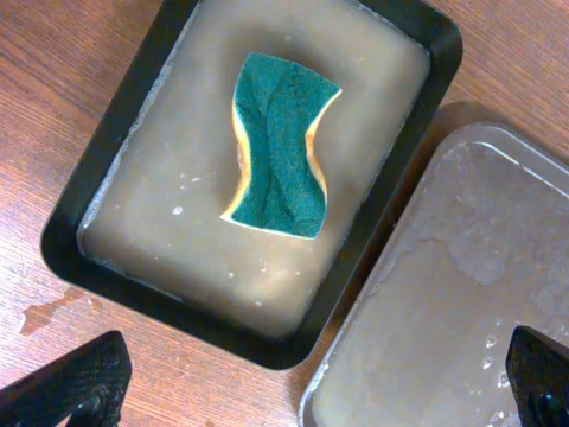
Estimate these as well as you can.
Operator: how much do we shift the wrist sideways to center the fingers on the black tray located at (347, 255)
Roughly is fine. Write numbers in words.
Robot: Two centimetres right.
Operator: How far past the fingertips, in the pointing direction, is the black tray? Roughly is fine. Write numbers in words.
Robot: Eighteen centimetres.
